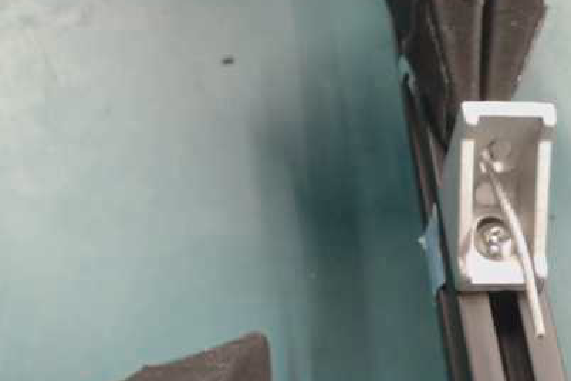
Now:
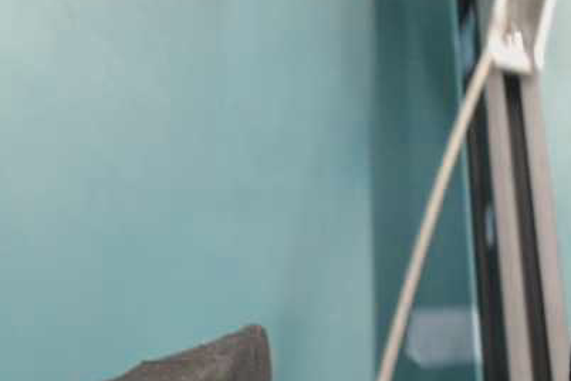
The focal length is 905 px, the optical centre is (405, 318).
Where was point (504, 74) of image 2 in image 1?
[494, 294]
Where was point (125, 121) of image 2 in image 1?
out of view
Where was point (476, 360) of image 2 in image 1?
out of view
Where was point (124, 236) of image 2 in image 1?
out of view
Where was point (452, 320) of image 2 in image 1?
out of view
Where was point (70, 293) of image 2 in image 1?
out of view
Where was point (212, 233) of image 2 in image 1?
out of view
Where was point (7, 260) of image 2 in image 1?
out of view
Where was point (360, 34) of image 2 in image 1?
[291, 246]
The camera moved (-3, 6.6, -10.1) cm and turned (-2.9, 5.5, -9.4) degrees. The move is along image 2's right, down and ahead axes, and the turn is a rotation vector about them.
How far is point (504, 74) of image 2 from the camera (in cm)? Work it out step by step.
In image 1: (494, 294)
Lens distortion: small
With the camera's turn undone = (494, 294) rotated by (2.9, -5.5, 9.4) degrees = (414, 256)
Disparity in y = 256 - 74 = 182 px
Pixels from centre = 256 - 318 = -62 px
Depth = (focal length * move down - pixels from centre * move ahead) / disparity = (905 * 6.6 - (-62) * (-10.1)) / 182 = (5973 - 626.2) / 182 = 5346.8 / 182 = 29.4 cm
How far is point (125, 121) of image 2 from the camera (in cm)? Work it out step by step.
In image 1: out of view, so can't triangulate
Depth by eye ~ 28.3 cm
